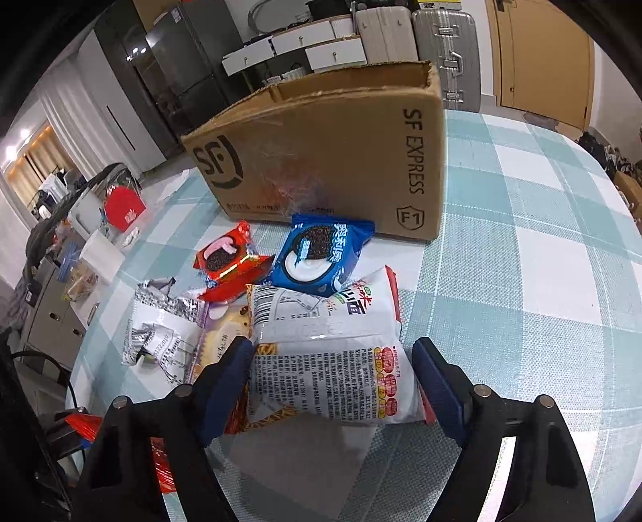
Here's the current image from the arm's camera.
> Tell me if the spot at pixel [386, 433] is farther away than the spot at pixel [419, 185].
No
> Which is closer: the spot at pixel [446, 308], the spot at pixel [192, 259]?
The spot at pixel [446, 308]
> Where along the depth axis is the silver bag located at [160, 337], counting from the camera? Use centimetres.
13.7 cm
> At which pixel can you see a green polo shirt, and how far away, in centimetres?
I can't answer that: there isn't a green polo shirt in the photo.
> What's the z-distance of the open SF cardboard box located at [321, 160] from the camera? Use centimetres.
14.4 cm
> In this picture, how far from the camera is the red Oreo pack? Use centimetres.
18.0 cm
